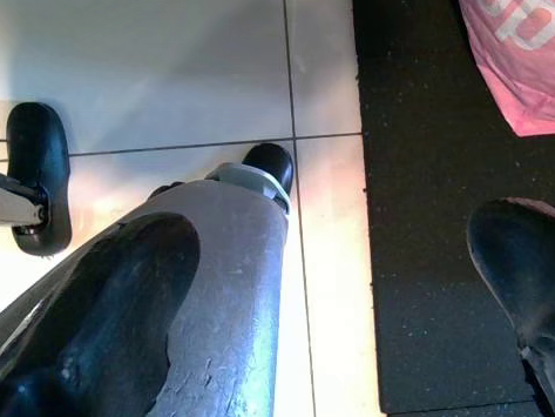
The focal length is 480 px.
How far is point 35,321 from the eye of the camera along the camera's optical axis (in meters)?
0.066

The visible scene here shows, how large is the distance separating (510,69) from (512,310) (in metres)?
0.400

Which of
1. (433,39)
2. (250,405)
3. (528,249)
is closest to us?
(528,249)

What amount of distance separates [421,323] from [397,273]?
0.243 feet

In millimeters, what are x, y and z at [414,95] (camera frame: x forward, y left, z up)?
(580, -173, 141)

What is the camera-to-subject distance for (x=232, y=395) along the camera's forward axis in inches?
4.33

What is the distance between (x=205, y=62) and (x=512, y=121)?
37.1cm

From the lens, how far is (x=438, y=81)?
576 millimetres

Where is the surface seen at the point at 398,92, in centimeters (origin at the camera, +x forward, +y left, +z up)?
(58.2, -15.2, 14.6)

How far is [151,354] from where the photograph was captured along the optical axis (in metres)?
0.082

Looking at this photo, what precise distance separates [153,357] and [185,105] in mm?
544

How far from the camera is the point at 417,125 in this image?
0.584 metres

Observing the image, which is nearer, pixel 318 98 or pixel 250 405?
pixel 250 405

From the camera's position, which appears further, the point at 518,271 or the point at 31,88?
the point at 31,88

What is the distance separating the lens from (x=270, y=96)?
0.586 meters

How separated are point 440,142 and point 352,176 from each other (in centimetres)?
11.8

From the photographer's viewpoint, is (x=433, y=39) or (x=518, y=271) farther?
(x=433, y=39)

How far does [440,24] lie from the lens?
56.8 centimetres

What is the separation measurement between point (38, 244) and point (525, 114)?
0.595 m

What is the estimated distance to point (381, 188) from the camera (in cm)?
59.7

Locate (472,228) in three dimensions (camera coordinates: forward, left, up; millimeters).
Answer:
(100, -42, -4)

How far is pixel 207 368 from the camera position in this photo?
4.43 inches

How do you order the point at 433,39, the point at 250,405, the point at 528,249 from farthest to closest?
the point at 433,39 → the point at 250,405 → the point at 528,249
